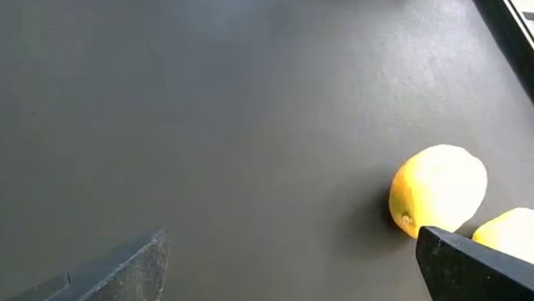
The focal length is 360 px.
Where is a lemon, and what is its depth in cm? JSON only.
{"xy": [440, 180], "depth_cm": 22.1}
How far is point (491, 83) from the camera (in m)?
0.365
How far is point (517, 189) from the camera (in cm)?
31.7
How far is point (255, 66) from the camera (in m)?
0.275
